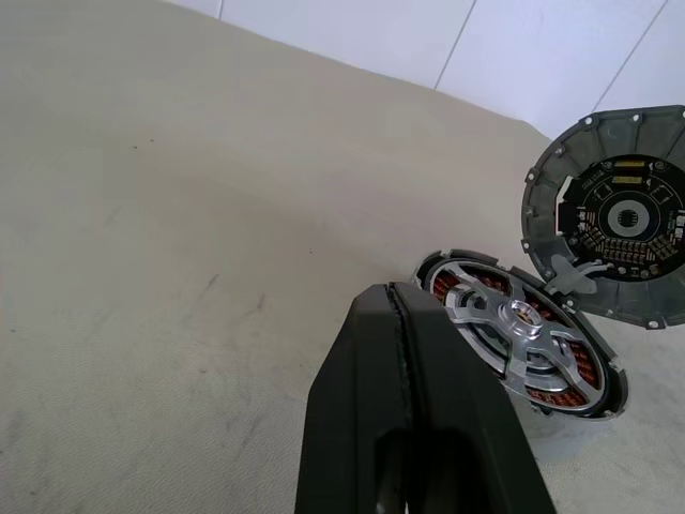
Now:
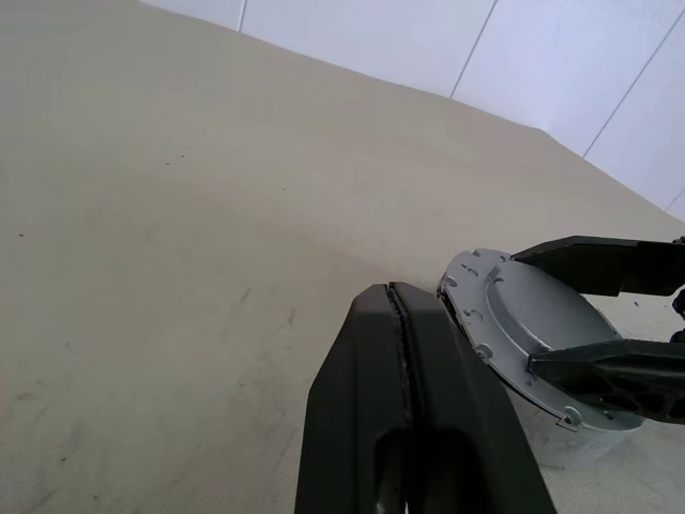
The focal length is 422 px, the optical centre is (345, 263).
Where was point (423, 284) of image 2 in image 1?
[402, 271]
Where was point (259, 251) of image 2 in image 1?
[229, 236]
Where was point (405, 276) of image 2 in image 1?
[382, 265]
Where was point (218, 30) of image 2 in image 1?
[197, 17]
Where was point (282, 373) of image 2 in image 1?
[247, 359]
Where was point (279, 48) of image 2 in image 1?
[260, 37]
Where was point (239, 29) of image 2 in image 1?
[218, 16]
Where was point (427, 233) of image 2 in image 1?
[406, 220]
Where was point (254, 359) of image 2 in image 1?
[218, 345]
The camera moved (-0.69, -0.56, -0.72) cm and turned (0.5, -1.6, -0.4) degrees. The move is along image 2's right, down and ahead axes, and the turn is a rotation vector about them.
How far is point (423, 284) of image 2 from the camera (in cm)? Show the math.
In image 1: (402, 271)
Lens distortion: small
Without the rotation = (402, 271) rotated by (-0.5, 1.6, 0.4) degrees = (414, 275)
Shift in x = 414 - 423 = -9 px, too small to triangulate
Estimated depth ≈ 23.5 cm
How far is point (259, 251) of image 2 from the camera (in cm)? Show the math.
In image 1: (229, 236)
Lens distortion: small
Without the rotation = (229, 236) rotated by (-0.5, 1.6, 0.4) degrees = (242, 239)
Shift in x = 242 - 259 = -17 px
Pixels from centre = 242 - 345 = -103 px
Depth = (focal length × move right - pixels from centre × move ahead) / shift = (422 × (-0.69) - (-103) × (-0.72)) / (-17) = (-291.18 - 74.16) / (-17) = -365.34 / (-17) = 21.5 cm
